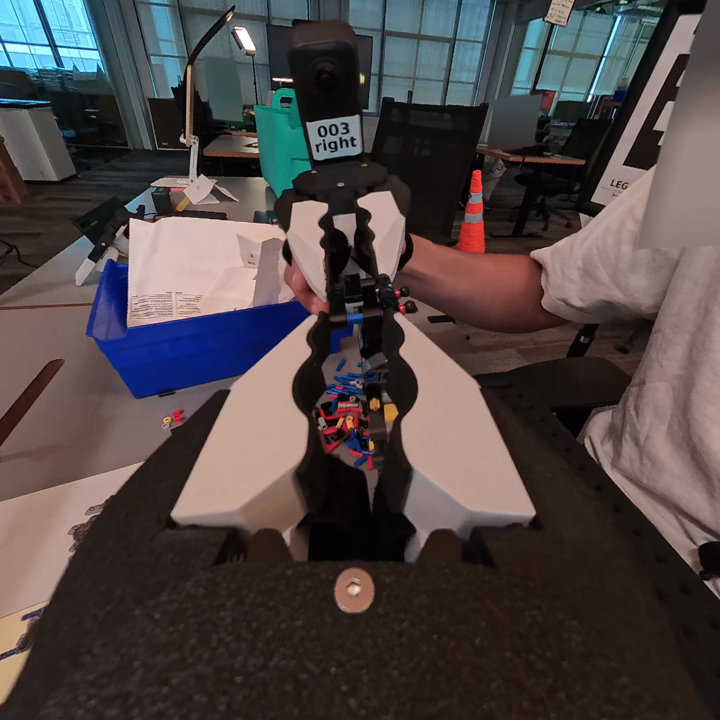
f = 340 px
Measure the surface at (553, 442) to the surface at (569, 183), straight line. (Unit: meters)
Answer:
About 3.814 meters
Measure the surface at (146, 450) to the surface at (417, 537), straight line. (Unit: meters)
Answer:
About 0.284 meters
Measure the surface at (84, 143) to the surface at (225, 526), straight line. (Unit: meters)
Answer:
About 7.146 meters
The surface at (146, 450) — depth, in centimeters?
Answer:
About 35.1 centimeters
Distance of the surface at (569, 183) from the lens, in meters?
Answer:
About 3.207 meters
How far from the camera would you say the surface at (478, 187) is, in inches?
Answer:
About 77.8 inches
